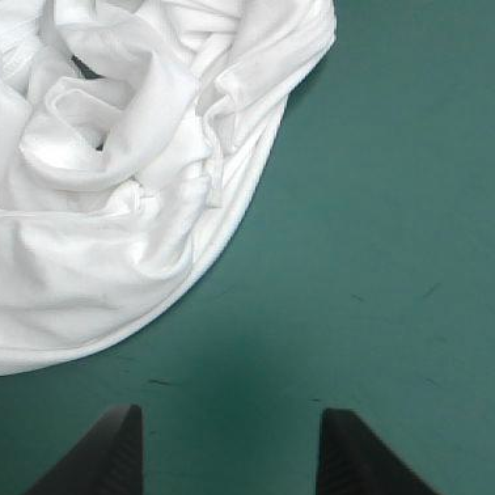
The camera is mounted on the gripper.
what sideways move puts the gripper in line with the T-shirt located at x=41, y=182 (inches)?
3.4 to the left

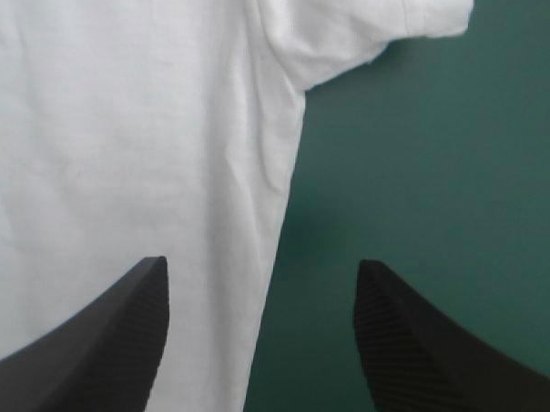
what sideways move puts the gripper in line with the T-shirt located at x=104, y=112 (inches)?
2.5 to the left

